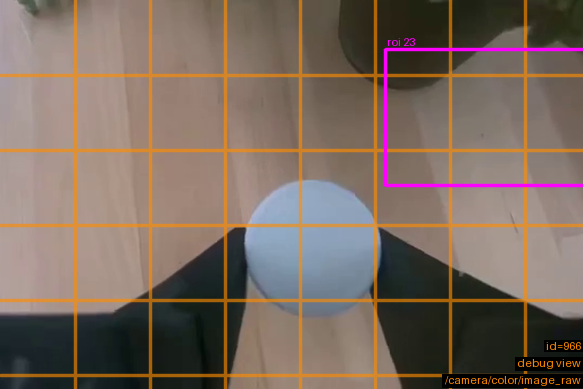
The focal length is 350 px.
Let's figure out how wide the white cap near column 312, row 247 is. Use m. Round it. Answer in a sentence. In reality, the white cap near column 312, row 247 is 0.04 m wide.
